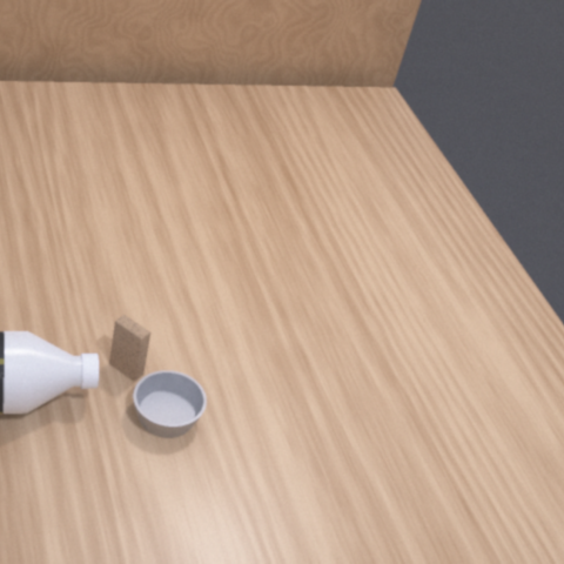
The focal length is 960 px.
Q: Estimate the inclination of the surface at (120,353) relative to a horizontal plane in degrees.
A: 90
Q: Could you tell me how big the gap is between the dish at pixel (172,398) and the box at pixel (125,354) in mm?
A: 15
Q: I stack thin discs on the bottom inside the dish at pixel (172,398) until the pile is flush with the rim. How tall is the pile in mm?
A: 19
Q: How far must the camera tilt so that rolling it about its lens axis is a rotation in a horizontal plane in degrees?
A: 49
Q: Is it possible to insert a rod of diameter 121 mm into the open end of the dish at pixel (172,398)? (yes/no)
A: No
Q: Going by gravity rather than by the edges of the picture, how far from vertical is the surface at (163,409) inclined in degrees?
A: 90
